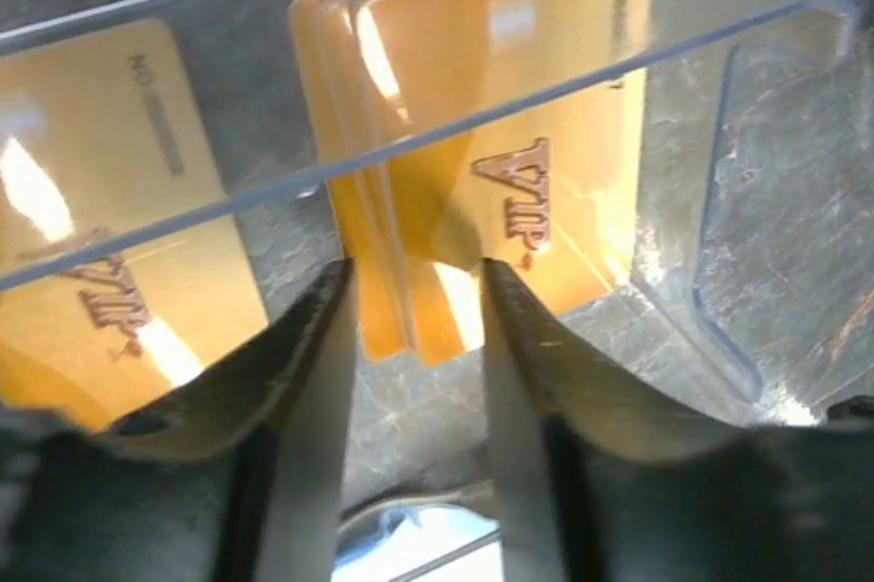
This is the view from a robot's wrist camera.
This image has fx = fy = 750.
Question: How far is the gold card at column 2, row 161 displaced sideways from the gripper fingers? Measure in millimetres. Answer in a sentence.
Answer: The lateral move that lines the hand up with the gold card at column 2, row 161 is 67 mm left.

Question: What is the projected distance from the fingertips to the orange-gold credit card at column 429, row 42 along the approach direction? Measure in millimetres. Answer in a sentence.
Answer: The approach depth from the fingertips to the orange-gold credit card at column 429, row 42 is about 17 mm.

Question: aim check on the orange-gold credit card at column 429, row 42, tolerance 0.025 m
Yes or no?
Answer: No

